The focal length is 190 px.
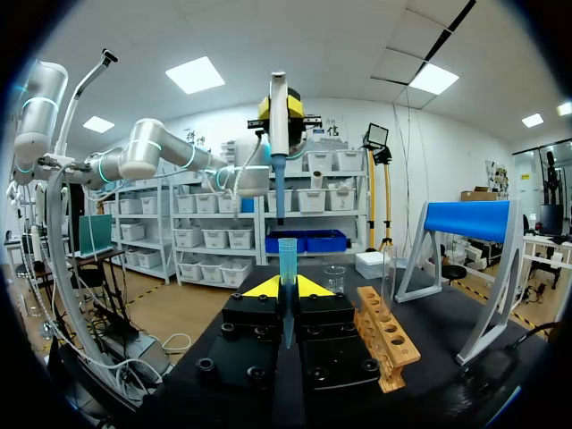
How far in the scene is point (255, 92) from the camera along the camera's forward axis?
2265 millimetres

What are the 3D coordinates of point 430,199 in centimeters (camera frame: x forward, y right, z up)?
(233.9, 218.8, 14.9)

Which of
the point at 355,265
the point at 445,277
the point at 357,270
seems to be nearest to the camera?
the point at 357,270

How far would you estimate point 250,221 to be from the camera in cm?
247.4

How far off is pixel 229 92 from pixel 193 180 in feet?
4.35

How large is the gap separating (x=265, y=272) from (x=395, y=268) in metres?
0.60

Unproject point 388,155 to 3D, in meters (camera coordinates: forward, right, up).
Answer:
(1.851, 1.105, 0.599)

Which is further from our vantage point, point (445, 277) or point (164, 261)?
point (164, 261)

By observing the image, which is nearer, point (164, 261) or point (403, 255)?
point (164, 261)

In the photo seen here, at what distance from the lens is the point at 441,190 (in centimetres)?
231.8

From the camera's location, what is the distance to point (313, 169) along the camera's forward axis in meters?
1.99

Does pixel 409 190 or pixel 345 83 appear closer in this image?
pixel 345 83

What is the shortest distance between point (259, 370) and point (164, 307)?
7.221 ft

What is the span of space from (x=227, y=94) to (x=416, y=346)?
2969 millimetres

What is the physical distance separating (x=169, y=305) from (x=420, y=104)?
4455 millimetres

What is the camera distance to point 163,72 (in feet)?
4.65

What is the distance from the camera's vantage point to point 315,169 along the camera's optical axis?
198.8 centimetres

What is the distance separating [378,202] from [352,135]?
1002 mm

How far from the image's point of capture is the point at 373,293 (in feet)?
1.08

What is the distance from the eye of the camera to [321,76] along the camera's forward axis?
6.310ft

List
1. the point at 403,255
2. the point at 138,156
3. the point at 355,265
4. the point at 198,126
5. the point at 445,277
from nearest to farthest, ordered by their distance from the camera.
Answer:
the point at 138,156
the point at 355,265
the point at 445,277
the point at 403,255
the point at 198,126

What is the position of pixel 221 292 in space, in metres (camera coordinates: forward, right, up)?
(2.006, -0.824, -1.002)

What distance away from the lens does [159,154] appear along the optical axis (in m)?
0.49
